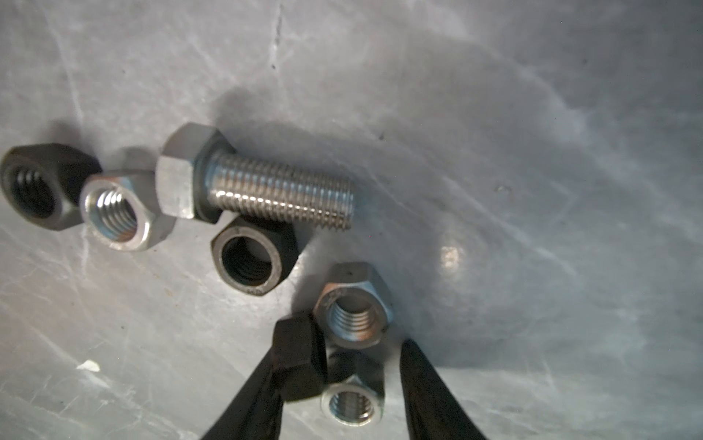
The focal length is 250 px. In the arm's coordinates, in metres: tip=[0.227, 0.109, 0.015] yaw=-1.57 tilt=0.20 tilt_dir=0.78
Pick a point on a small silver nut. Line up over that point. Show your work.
Small silver nut: at (352, 403)
Spot straight below the gripper: (341, 355)
Gap right in the picture ~ 0.005 m
Gap up in the picture ~ -0.017 m
Picture right, in the arm's axes = (cos(yaw), sin(yaw)) = (cos(-1.57), sin(-1.57)) = (0.001, -1.000)
Picture up, in the arm's axes = (-sin(yaw), cos(yaw)) = (1.000, 0.001)
Move = gap right * picture right + gap up * picture up = 0.005 * (0.001, -1.000) + (-0.017) * (1.000, 0.001) = (-0.017, -0.005) m
New position = tip + move = (0.227, 0.109) + (-0.017, -0.005) = (0.210, 0.104) m
Length of the move = sqrt((-0.017)**2 + (-0.005)**2) = 0.018 m
Lined up before the move (within 0.02 m)? 0.018 < 0.02, so yes
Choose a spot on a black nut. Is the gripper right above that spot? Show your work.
Black nut: at (300, 358)
Spot straight below the gripper: (341, 355)
Gap right in the picture ~ -0.010 m
Gap up in the picture ~ 0.014 m
Picture right, in the arm's axes = (cos(yaw), sin(yaw)) = (cos(-1.57), sin(-1.57)) = (0.001, -1.000)
Picture up, in the arm's axes = (-sin(yaw), cos(yaw)) = (1.000, 0.001)
Move = gap right * picture right + gap up * picture up = -0.010 * (0.001, -1.000) + 0.014 * (1.000, 0.001) = (0.014, 0.010) m
New position = tip + move = (0.227, 0.109) + (0.014, 0.010) = (0.241, 0.119) m
Length of the move = sqrt(0.014**2 + 0.010**2) = 0.017 m
Lined up (within 0.02 m)? 0.017 < 0.02, so yes
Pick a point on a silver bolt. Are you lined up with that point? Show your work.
Silver bolt: at (266, 186)
Spot straight below the gripper: (341, 355)
Gap right in the picture ~ -0.018 m
Gap up in the picture ~ 0.063 m
Picture right, in the arm's axes = (cos(yaw), sin(yaw)) = (cos(-1.57), sin(-1.57)) = (0.001, -1.000)
Picture up, in the arm's axes = (-sin(yaw), cos(yaw)) = (1.000, 0.001)
Move = gap right * picture right + gap up * picture up = -0.018 * (0.001, -1.000) + 0.063 * (1.000, 0.001) = (0.063, 0.018) m
New position = tip + move = (0.227, 0.109) + (0.063, 0.018) = (0.290, 0.127) m
Length of the move = sqrt(0.063**2 + 0.018**2) = 0.066 m
Lined up (within 0.02 m)? 0.066 >= 0.02, so no
